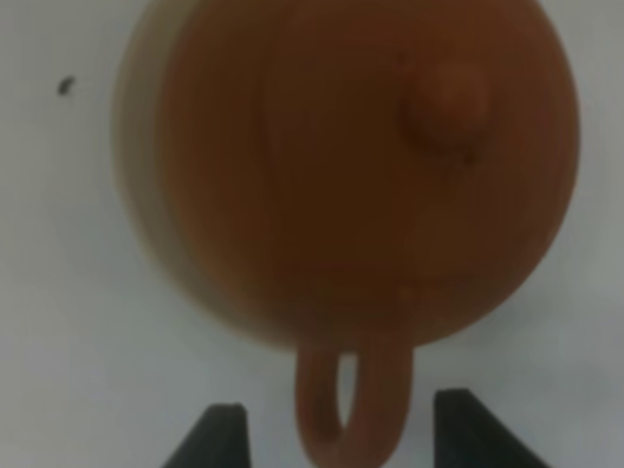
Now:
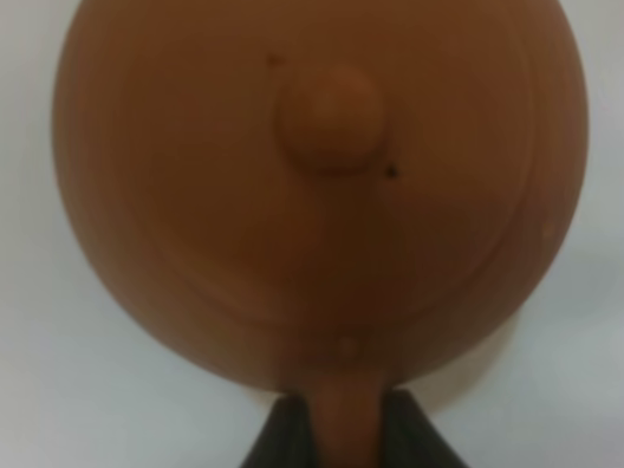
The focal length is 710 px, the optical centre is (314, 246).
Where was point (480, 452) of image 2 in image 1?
[487, 333]
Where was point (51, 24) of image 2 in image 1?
out of view
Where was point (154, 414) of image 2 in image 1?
[63, 299]
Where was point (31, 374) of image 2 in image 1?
out of view
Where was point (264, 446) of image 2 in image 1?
on the gripper
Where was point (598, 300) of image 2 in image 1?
[610, 139]
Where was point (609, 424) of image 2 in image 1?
out of view
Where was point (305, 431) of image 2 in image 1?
on the gripper
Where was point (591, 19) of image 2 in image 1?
out of view
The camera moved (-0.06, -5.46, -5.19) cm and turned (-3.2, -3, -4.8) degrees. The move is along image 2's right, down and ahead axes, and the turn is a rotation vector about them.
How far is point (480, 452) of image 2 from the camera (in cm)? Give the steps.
Match in image 1: (487, 333)
Lens distortion: small
With the camera's turn undone = (487, 333) rotated by (3.2, 3, 4.8) degrees = (519, 310)
Disparity in y = 310 - 452 = -142 px
Pixels from centre = 310 - 246 = 64 px
Depth = (focal length * move down - pixels from centre * move ahead) / disparity = (710 * (-5.46) - 64 * (-5.19)) / (-142) = (-3876.6 - (-332.16)) / (-142) = -3544.44 / (-142) = 25.0 cm
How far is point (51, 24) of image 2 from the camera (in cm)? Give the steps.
Match in image 1: out of view, so can't triangulate
Estimated depth ≈ 20.5 cm
